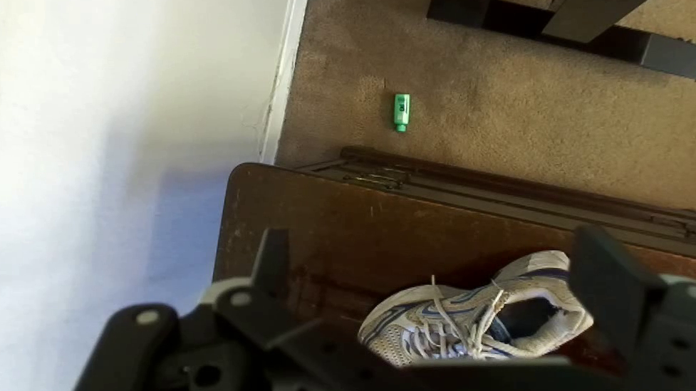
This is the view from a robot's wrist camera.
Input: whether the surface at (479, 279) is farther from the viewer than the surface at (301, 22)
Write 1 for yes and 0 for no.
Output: 0
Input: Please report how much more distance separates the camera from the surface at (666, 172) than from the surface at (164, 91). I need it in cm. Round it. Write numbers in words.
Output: thirty-nine centimetres
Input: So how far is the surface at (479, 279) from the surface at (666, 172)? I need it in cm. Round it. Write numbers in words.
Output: ninety-two centimetres
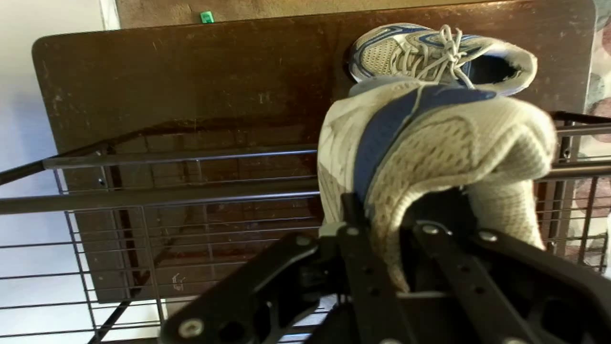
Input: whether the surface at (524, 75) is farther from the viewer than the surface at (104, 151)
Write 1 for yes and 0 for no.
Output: 0
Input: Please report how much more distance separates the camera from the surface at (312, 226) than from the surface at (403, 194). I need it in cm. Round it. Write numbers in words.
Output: fifty-two centimetres
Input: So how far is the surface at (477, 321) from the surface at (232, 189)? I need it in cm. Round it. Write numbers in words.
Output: twenty-four centimetres
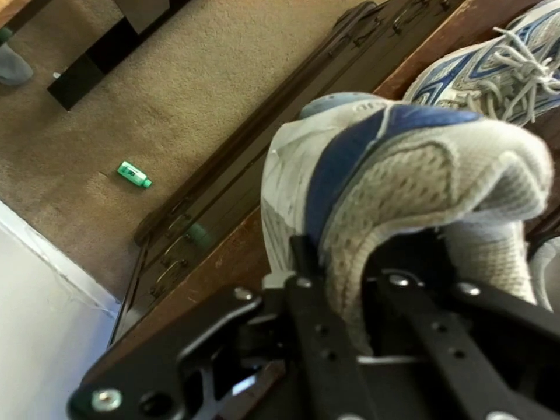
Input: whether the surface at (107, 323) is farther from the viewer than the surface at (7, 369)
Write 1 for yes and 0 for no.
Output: 1
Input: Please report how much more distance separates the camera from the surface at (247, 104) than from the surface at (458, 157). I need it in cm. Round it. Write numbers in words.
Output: one hundred twelve centimetres
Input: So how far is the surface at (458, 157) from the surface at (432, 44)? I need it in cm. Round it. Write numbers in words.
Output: forty-six centimetres
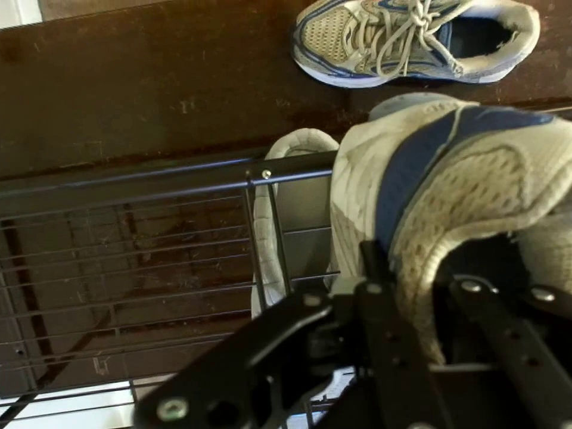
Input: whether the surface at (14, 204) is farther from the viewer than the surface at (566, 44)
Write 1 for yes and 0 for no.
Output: 0
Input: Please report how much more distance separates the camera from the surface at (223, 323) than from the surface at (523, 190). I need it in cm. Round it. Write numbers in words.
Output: fifty-one centimetres
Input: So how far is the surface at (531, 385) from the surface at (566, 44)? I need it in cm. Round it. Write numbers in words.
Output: sixty centimetres
